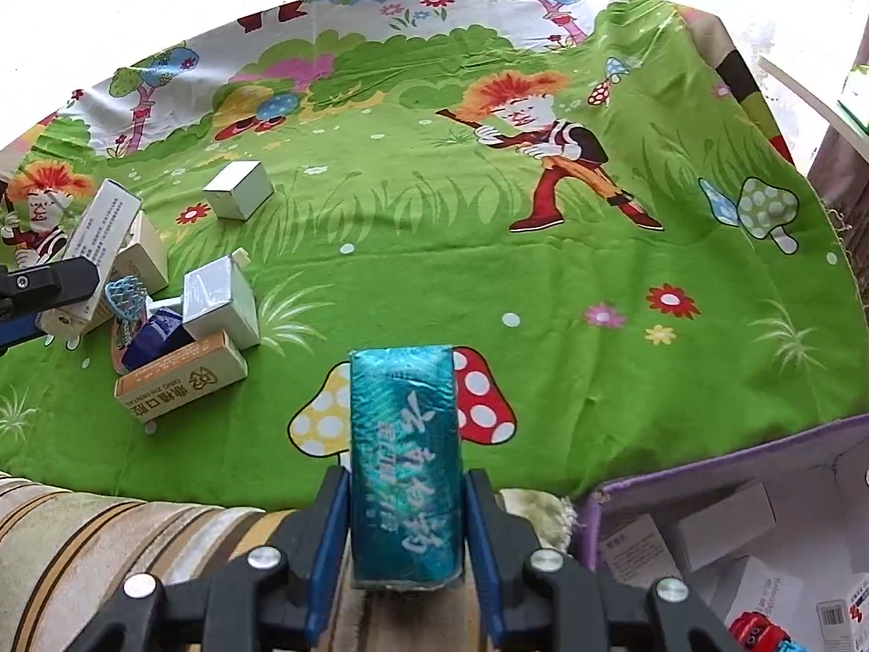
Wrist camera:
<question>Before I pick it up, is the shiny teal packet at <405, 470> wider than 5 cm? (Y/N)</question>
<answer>N.</answer>
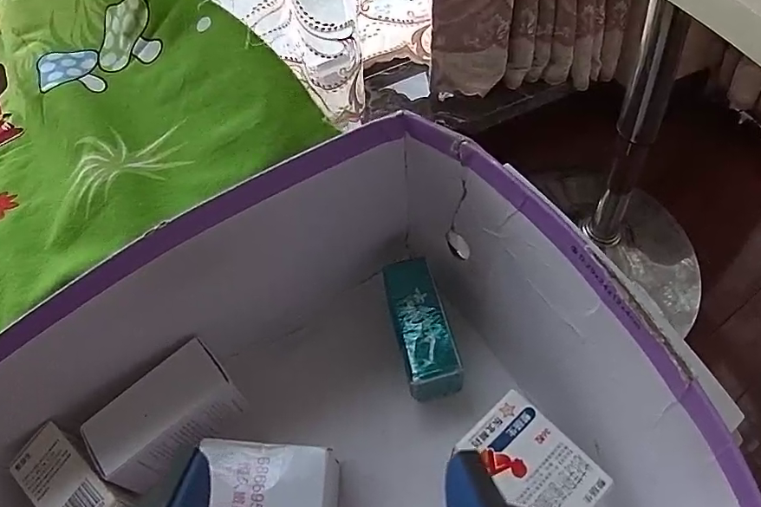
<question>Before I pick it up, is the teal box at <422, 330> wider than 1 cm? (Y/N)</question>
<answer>Y.</answer>
